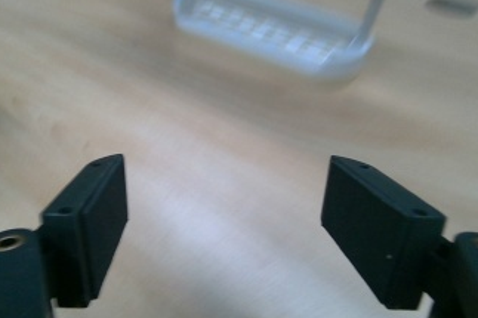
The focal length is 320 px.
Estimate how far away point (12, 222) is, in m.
0.151
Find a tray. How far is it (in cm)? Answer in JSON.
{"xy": [271, 28], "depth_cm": 26.8}
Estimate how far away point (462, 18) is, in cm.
30.2
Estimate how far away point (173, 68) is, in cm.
23.8
